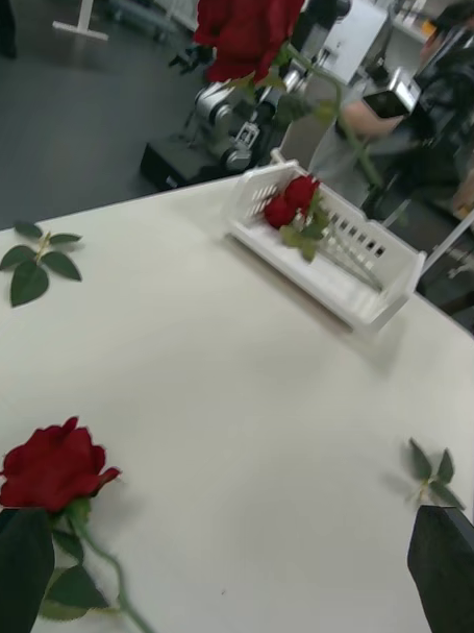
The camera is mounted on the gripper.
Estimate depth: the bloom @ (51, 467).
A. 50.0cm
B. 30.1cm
B
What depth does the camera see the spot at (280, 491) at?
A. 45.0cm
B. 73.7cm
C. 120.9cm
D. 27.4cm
A
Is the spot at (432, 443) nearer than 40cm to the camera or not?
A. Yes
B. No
B
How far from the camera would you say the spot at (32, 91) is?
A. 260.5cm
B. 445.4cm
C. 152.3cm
A
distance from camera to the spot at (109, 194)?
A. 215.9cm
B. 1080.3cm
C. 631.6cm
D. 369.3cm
A
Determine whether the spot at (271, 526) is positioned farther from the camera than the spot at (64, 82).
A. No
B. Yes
A
